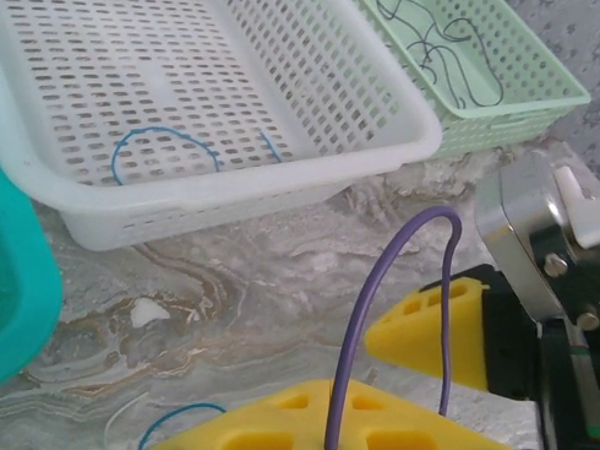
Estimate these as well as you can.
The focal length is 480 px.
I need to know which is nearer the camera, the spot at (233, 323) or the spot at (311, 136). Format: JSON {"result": "spot at (233, 323)"}
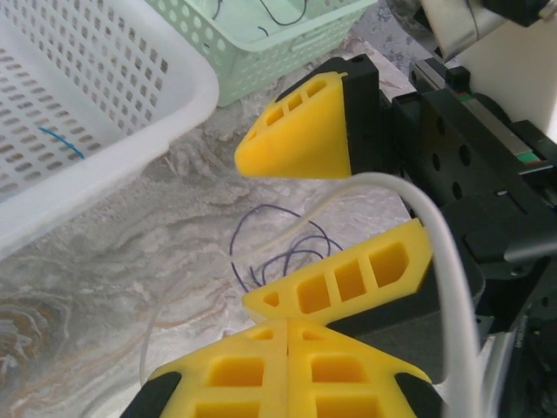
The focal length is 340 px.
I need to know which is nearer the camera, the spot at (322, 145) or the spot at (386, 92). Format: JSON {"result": "spot at (322, 145)"}
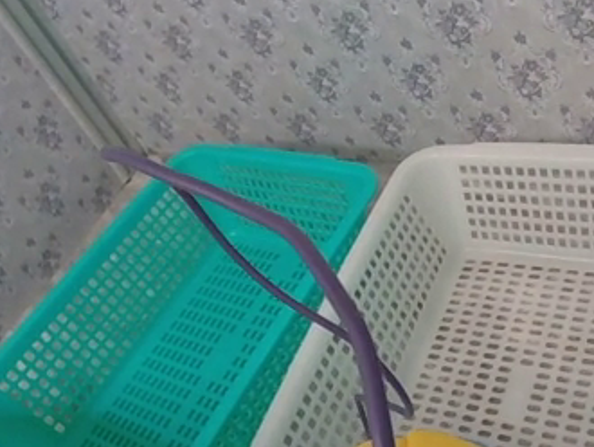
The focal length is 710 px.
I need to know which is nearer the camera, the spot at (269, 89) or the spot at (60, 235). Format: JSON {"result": "spot at (269, 89)"}
